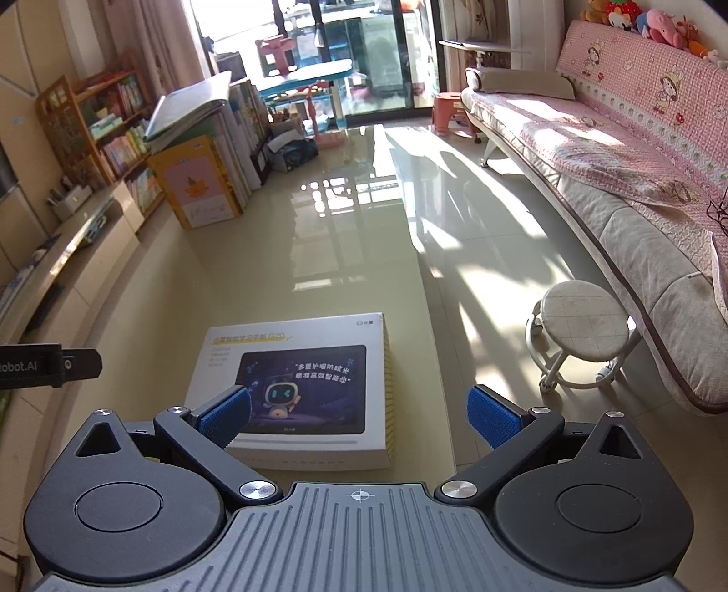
Prompt: Give me the depth of the tablet box at 295,387.
Response: Somewhere near 36.7 cm.

Prompt: Quick one: the spot at pixel 467,345 or the spot at pixel 79,226, which is farther out from the camera?
Response: The spot at pixel 79,226 is further away.

Prompt: What distance separates the spot at pixel 467,345 from the spot at pixel 452,145?
Response: roughly 138.9 cm

Prompt: Say the depth of the spot at pixel 453,141.
Response: About 178.4 cm from the camera.

Prompt: Quick one: the spot at pixel 170,238 nearer the lens than the spot at pixel 452,145? Yes or no?
Response: Yes

Prompt: Let me know whether the spot at pixel 348,23 is farther from the camera than 300 cm. Yes or no?
Response: No

Prompt: Estimate depth: the spot at pixel 273,412.
Response: I'd say 35.0 cm.

